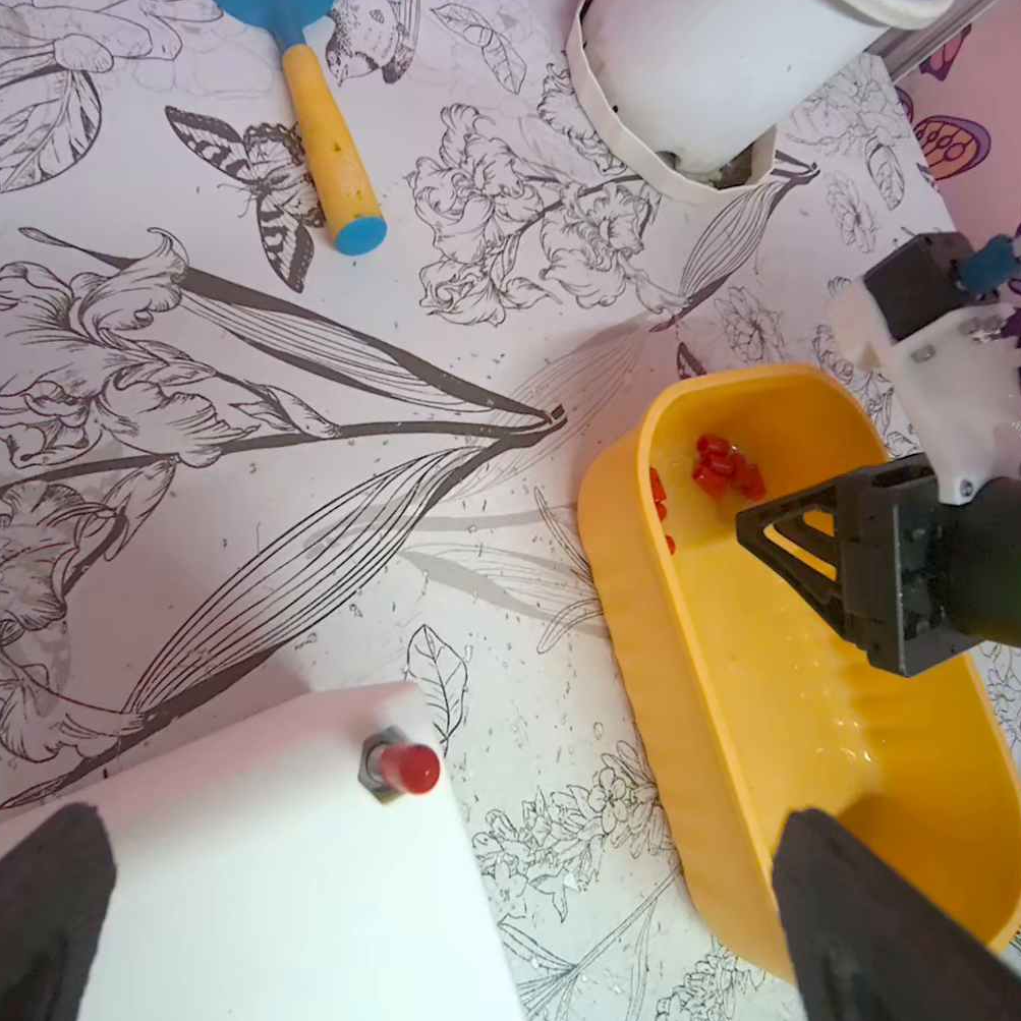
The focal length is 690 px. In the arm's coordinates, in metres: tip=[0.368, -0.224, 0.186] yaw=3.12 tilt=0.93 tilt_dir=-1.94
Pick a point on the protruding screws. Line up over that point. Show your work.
Protruding screws: at (377, 770)
Where the gripper would land: (323, 813)
Gap right in the picture ~ 0.012 m
Gap up in the picture ~ 0.008 m
Picture right, in the arm's axes = (cos(yaw), sin(yaw)) = (cos(3.12), sin(3.12)) = (-1.000, 0.022)
Picture up, in the arm's axes = (-sin(yaw), cos(yaw)) = (-0.022, -1.000)
Move = gap right * picture right + gap up * picture up = 0.012 * (-1.000, 0.022) + 0.008 * (-0.022, -1.000) = (-0.012, -0.008) m
New position = tip + move = (0.368, -0.224) + (-0.012, -0.008) = (0.356, -0.232) m
Distance to move = sqrt((-0.012)**2 + (-0.008)**2) = 0.014 m
Already lined up (within 0.02 m)? 0.014 < 0.02, so yes
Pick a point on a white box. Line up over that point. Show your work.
White box: at (242, 949)
Where the gripper would land: (323, 813)
Gap right in the picture ~ -0.016 m
Gap up in the picture ~ -0.022 m
Picture right, in the arm's axes = (cos(yaw), sin(yaw)) = (cos(3.12), sin(3.12)) = (-1.000, 0.022)
Picture up, in the arm's axes = (-sin(yaw), cos(yaw)) = (-0.022, -1.000)
Move = gap right * picture right + gap up * picture up = -0.016 * (-1.000, 0.022) + (-0.022) * (-0.022, -1.000) = (0.016, 0.022) m
New position = tip + move = (0.368, -0.224) + (0.016, 0.022) = (0.384, -0.202) m
Distance to move = sqrt(0.016**2 + 0.022**2) = 0.027 m
Already lined up (within 0.02 m)? 0.027 >= 0.02, so no
